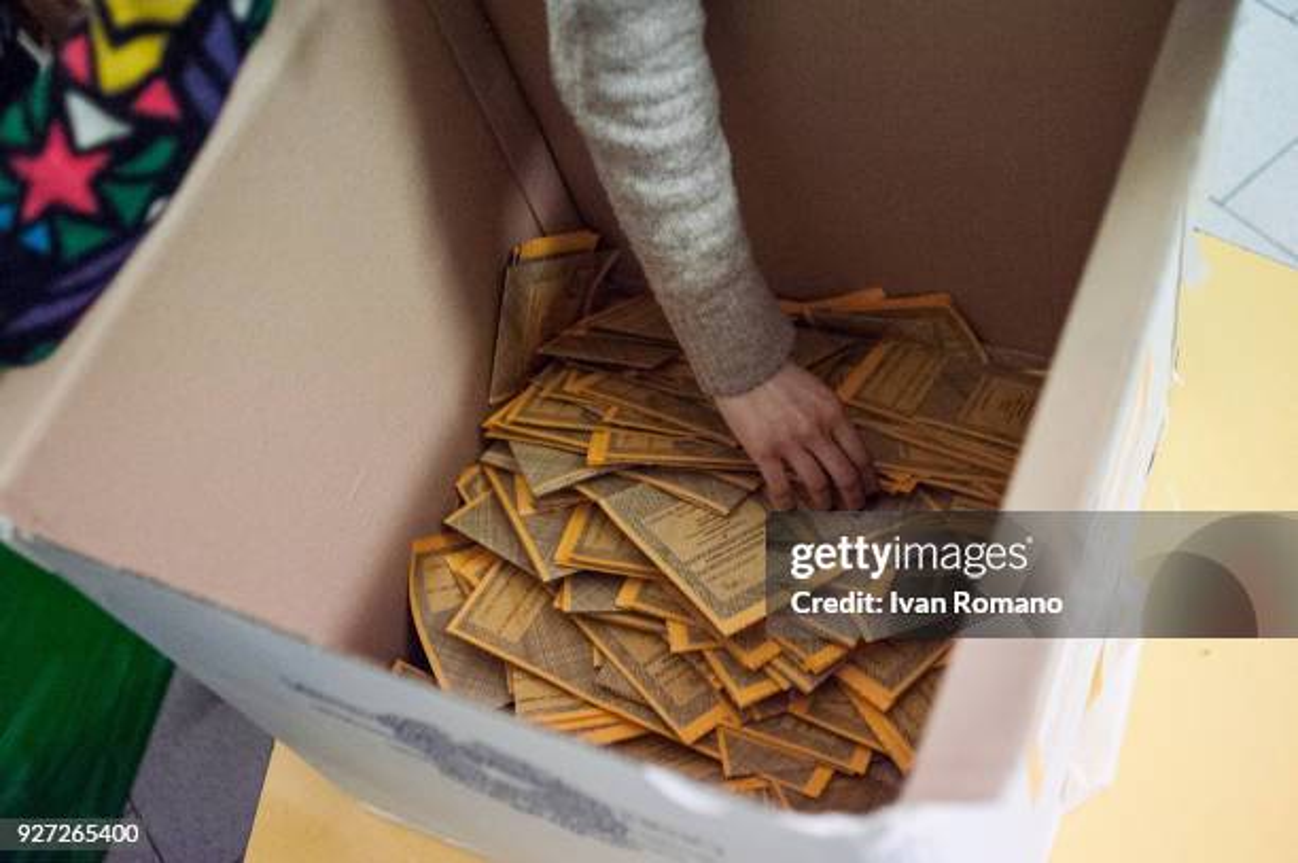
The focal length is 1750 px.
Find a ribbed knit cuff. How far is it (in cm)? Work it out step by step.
Location: (732, 336)
Edges: (660, 302), (787, 359)
Apparent span = sqrt((787 - 660)^2 + (359 - 302)^2) = 139 px
True span ≈ 8.5 cm
Distance from the camera = focal length * true span / apparent span = 1750 * 8.5 / 139 = 107.0 cm
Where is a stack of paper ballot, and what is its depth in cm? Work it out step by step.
Location: (675, 548)
Edges: (401, 668), (1031, 408)
Apparent span = sqrt((1031 - 401)^2 + (668 - 408)^2) = 682 px
True span ≈ 44.1 cm
Distance from the camera = focal length * true span / apparent span = 1750 * 44.1 / 682 = 113.2 cm
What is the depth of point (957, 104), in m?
1.010
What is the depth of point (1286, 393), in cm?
106.0
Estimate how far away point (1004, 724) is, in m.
0.683
